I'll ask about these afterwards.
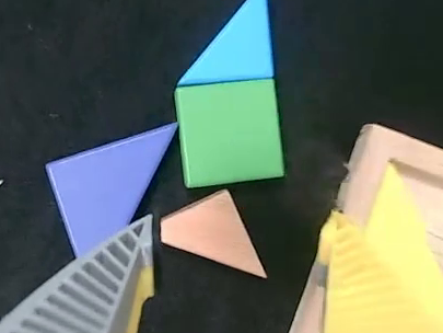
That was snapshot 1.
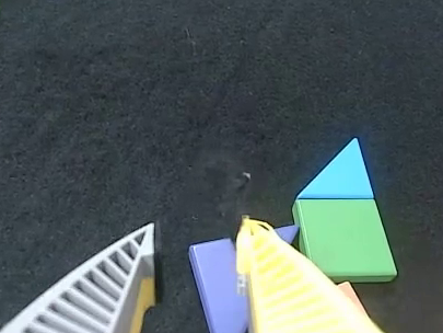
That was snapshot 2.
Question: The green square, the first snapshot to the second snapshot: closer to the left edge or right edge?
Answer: right edge

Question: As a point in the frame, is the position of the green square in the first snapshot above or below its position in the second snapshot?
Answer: above

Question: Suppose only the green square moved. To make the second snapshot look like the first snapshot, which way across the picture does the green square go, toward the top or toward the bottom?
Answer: toward the top

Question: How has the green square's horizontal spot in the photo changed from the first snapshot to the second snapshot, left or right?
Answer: right

